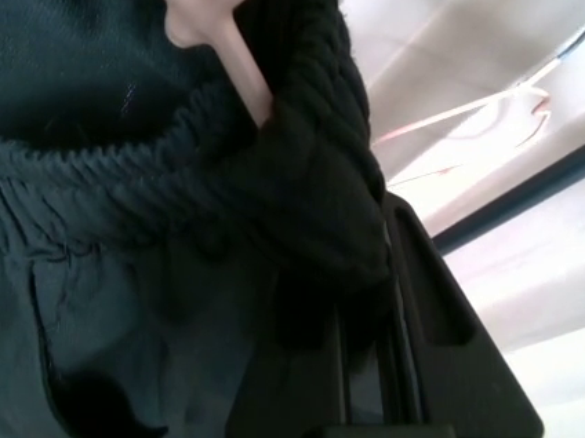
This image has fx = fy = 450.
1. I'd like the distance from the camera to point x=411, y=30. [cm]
49.5 centimetres.
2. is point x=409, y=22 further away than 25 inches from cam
no
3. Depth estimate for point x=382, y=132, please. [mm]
About 600 millimetres from the camera.
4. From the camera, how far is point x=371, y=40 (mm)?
The depth is 519 millimetres.
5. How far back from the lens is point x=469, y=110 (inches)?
Close to 20.6 inches.
